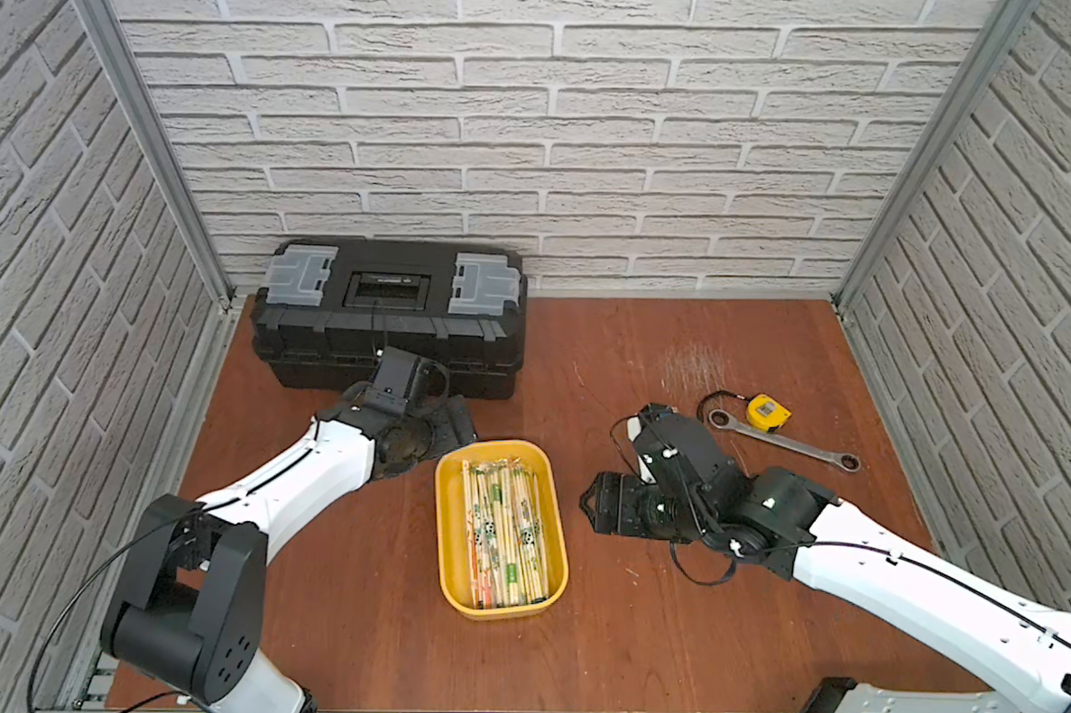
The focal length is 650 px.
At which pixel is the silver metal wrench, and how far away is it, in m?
(721, 418), 1.053 m
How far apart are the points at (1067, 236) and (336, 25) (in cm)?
95.8
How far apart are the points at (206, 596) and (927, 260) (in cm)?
111.3
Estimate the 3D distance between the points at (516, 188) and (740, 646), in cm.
76.4
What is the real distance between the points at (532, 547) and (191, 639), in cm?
50.9
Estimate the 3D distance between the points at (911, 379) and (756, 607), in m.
0.49
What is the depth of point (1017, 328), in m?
0.86
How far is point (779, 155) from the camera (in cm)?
105.0
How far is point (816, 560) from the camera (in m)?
0.51
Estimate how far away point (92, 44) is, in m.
0.87
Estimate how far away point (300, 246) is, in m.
1.05
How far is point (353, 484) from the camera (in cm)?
62.3
